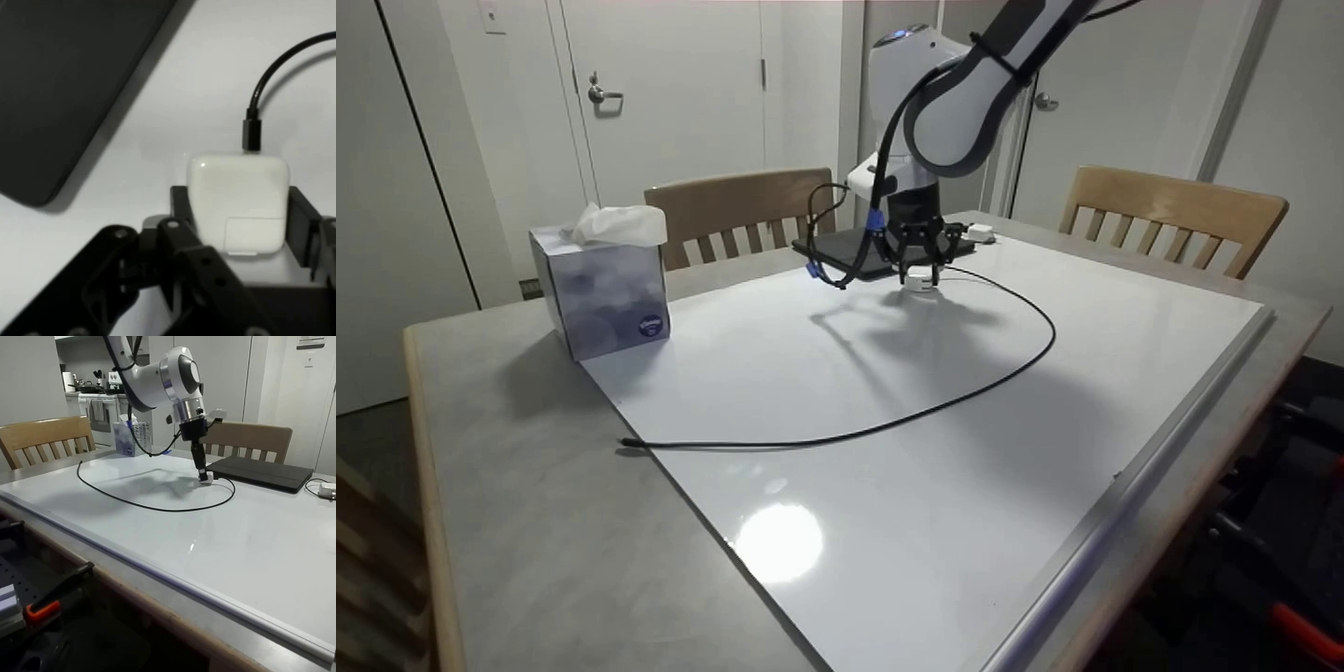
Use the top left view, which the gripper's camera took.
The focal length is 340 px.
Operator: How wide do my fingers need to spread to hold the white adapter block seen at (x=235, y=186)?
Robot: 4.2 cm
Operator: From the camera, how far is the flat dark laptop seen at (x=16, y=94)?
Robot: 15.4 cm
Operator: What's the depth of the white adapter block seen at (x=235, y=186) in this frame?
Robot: 14.6 cm
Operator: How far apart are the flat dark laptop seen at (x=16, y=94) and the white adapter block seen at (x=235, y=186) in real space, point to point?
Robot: 10.6 cm
